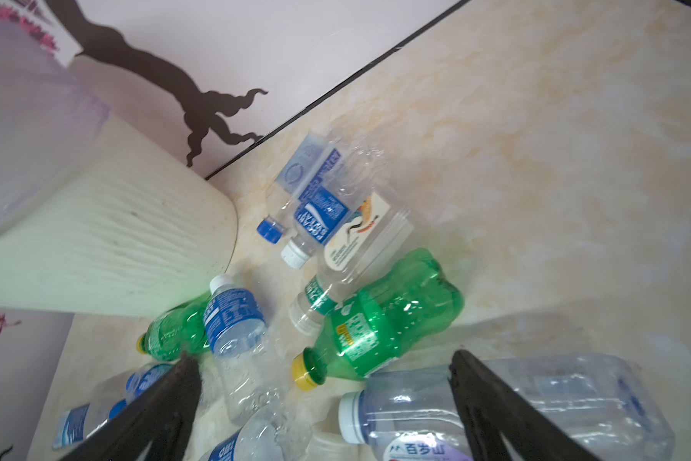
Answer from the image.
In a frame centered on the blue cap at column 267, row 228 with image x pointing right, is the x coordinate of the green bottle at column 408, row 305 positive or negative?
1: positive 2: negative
1
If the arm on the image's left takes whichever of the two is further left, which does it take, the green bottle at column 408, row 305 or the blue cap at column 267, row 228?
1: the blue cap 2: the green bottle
1
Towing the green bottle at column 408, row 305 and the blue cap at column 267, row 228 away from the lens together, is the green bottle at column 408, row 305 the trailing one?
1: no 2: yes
2
